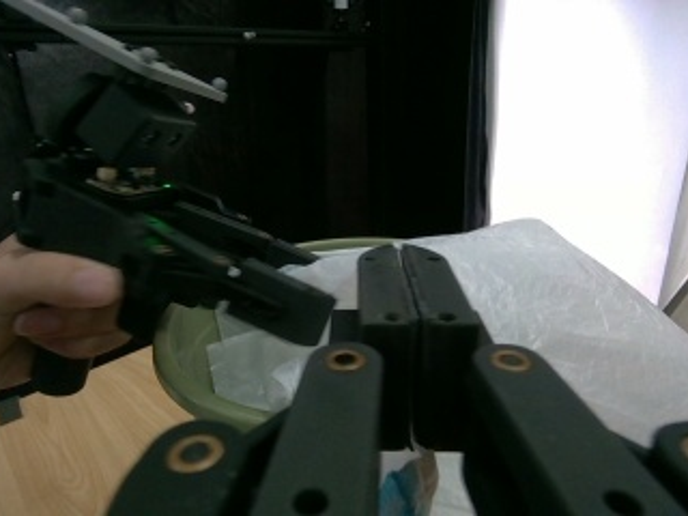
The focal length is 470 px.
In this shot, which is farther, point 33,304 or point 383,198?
point 383,198

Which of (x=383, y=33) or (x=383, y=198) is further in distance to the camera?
(x=383, y=198)

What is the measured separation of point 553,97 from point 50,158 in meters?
1.740

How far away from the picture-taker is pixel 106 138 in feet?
0.609

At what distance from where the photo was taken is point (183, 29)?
3.764 ft

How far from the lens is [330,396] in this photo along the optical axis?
0.208ft

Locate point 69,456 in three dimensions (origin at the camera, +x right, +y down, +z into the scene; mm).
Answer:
(-256, 187, 441)

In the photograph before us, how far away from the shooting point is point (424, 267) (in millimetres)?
103

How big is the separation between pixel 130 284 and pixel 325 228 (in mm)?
1555

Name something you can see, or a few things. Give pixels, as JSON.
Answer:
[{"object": "bin", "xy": [183, 364]}, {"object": "bag", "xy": [557, 299]}]

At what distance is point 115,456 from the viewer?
1.433ft

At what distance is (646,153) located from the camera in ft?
4.996

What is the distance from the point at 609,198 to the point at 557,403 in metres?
1.839

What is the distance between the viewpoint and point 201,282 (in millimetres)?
182

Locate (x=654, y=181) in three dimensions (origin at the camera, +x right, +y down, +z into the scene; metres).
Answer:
(1.050, -0.258, 1.538)

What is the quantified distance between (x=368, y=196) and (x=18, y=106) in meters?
1.142

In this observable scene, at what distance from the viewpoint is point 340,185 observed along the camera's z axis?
1.725 metres
